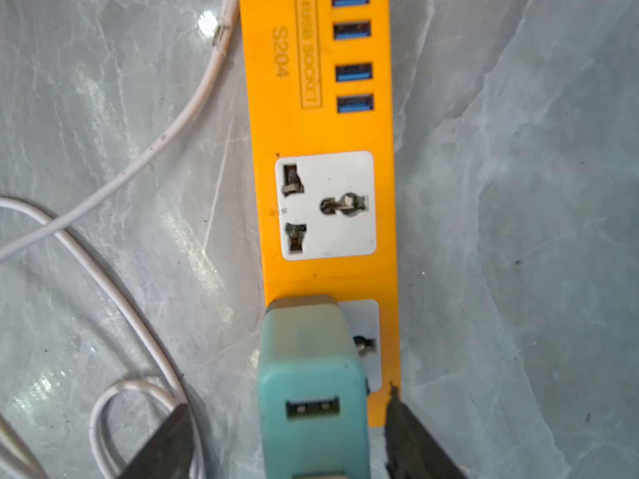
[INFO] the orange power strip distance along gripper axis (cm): 5.1
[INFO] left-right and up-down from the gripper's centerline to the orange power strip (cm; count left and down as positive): -0.9, -6.9
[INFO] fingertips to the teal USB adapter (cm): 2.2
